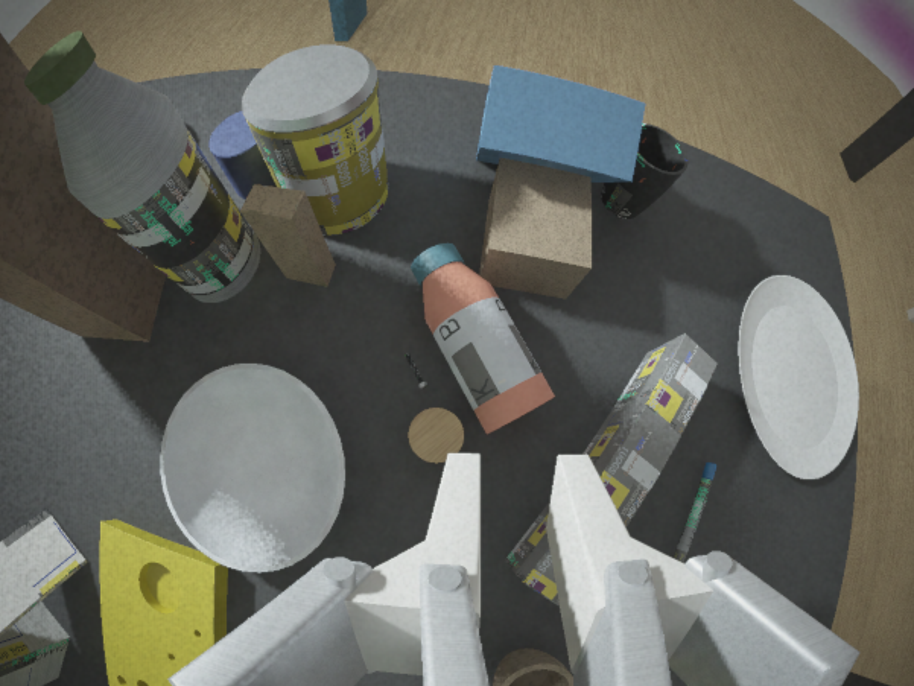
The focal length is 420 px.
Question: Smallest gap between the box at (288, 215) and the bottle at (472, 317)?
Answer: Around 53 mm

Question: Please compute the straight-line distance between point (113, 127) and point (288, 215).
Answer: Around 95 mm

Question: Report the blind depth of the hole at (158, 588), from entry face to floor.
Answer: Around 10 mm

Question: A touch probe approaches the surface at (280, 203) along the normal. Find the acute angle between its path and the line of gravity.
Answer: Around 0 deg

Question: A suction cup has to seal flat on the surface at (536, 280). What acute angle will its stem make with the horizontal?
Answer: Around 0 deg

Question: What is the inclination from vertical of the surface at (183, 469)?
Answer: Around 38 deg

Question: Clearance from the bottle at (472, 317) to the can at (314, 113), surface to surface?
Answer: Around 54 mm

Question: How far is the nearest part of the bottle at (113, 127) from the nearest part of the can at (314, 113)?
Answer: Around 29 mm

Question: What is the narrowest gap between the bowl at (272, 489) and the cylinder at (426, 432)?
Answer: Around 36 mm

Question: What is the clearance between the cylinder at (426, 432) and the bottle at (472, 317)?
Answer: Around 10 mm

